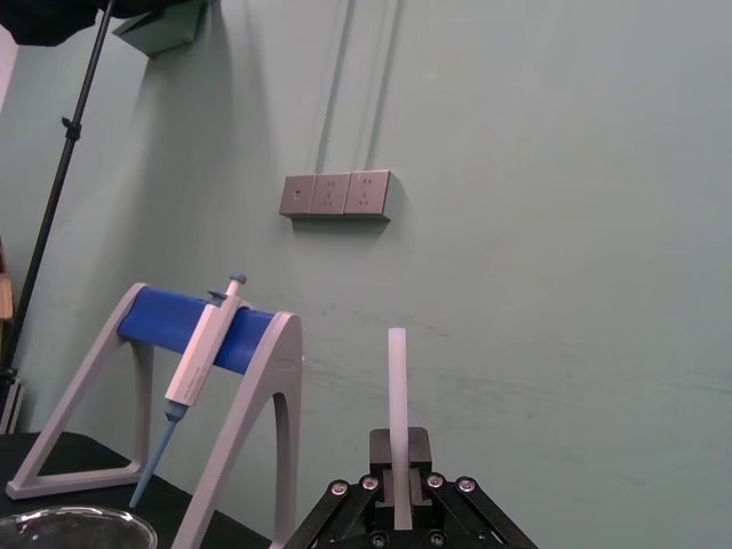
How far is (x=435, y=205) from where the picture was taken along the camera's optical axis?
817mm

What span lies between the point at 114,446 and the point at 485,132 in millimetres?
1212

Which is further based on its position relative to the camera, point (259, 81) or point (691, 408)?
point (259, 81)

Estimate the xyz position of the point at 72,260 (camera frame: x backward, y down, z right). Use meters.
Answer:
(-1.515, -0.073, -1.010)

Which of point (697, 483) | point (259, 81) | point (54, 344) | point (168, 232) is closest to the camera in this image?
point (697, 483)

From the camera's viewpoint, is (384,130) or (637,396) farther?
(384,130)

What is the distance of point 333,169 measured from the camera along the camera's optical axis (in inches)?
37.87

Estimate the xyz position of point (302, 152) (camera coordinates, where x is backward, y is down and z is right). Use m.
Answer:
(-1.023, -0.294, -0.154)

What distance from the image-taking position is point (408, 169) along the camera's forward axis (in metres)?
0.861

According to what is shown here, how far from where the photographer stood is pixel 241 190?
1.110 meters

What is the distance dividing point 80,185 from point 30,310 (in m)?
0.489

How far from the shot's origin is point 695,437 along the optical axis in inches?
22.02

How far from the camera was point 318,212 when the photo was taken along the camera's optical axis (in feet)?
3.000

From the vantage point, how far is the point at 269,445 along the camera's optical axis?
906mm

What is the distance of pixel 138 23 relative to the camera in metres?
1.326

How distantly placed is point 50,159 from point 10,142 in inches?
18.78

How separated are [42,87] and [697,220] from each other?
8.036 ft

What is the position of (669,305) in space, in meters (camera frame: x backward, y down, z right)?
(-0.600, 0.033, 0.402)

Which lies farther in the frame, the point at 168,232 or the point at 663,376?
the point at 168,232

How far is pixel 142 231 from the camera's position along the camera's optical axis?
1.317 metres

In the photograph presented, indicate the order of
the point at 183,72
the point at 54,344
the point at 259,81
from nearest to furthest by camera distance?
the point at 259,81 < the point at 183,72 < the point at 54,344

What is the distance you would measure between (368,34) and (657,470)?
960mm

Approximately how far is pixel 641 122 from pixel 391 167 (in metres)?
0.423
